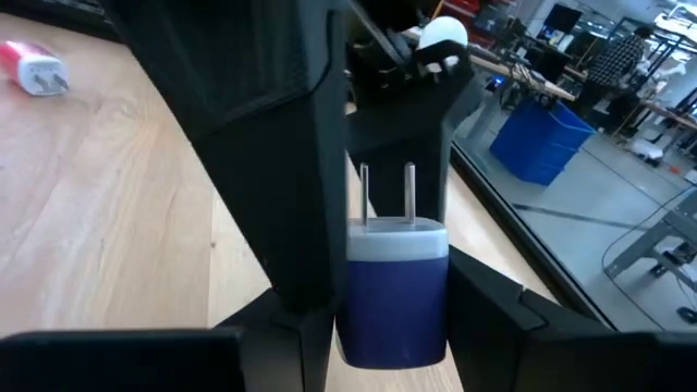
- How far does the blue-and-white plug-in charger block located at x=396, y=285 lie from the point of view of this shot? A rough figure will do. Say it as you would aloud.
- eight centimetres
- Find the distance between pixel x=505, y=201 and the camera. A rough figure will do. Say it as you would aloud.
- forty-one centimetres
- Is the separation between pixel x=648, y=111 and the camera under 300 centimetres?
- nope
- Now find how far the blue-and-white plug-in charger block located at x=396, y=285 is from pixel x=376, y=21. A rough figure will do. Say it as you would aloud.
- nine centimetres
